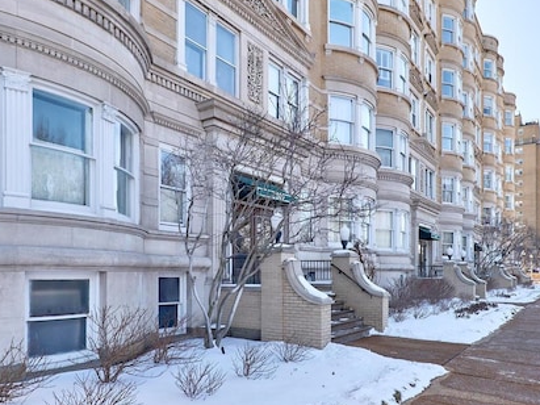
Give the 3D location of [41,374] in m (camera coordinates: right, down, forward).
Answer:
(-3.03, 2.27, 6.71)

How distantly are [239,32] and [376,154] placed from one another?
7.80 meters

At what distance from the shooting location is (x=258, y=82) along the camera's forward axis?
47.0ft

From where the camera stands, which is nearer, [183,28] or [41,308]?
[41,308]

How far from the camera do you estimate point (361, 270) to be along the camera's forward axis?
13.7 m

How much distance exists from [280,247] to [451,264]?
1576 cm

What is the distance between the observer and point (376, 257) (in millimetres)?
19370

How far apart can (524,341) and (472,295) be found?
10.5 meters

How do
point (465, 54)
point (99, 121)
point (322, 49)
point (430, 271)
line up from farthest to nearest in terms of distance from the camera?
point (465, 54)
point (430, 271)
point (322, 49)
point (99, 121)

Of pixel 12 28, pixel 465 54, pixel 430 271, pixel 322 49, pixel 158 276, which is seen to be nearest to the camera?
pixel 12 28

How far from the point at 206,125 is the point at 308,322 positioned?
5.02 metres

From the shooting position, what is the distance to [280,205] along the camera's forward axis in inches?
526

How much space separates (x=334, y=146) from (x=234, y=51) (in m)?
5.21

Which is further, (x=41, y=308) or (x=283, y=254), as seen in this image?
(x=283, y=254)

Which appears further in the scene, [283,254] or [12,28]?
[283,254]

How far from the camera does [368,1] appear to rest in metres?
18.6

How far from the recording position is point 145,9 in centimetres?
1049

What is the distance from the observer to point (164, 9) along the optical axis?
1100 centimetres

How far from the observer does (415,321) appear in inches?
594

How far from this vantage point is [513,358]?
35.0ft

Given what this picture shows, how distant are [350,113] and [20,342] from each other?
13888 mm

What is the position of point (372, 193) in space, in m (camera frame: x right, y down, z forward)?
(3.67, -0.31, 18.39)

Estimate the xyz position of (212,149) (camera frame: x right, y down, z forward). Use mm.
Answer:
(-1142, -1052, 9976)
